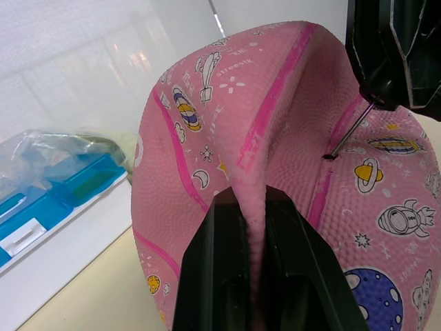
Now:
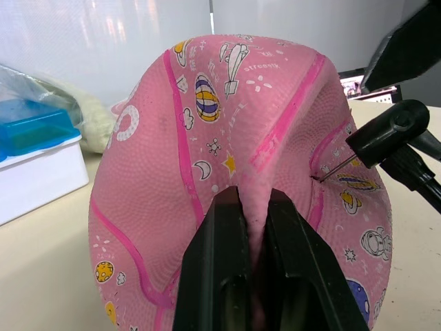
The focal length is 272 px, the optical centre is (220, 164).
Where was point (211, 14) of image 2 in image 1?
[216, 15]
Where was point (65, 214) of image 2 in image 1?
[132, 243]
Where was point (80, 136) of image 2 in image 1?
[126, 173]
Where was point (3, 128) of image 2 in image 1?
[64, 185]
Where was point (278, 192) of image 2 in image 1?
on the gripper
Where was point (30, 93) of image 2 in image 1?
[77, 148]
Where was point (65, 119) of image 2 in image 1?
[110, 162]
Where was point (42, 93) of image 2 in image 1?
[86, 145]
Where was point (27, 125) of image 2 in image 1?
[80, 177]
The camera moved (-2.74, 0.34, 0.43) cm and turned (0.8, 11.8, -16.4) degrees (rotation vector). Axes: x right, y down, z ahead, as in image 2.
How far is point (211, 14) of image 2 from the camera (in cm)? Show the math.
Match in image 1: (216, 15)
Lens distortion: small
With the camera's turn undone = (216, 15) rotated by (-0.8, -11.8, 16.4) degrees = (202, 16)
Shift in x = 202 - 211 = -9 px, too small to triangulate
Estimated depth ≈ 86.2 cm
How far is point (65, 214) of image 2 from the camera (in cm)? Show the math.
Match in image 1: (132, 243)
Lens distortion: small
With the camera's turn undone = (132, 243) rotated by (-0.8, -11.8, 16.4) degrees = (43, 216)
Shift in x = 43 - 65 = -22 px
Pixels from centre = 43 - 220 = -177 px
Depth = (focal length × move right - pixels from centre × move ahead) / shift = (272 × (-2.74) - (-177) × 0.43) / (-22) = (-745.28 - (-76.11)) / (-22) = -669.17 / (-22) = 30.4 cm
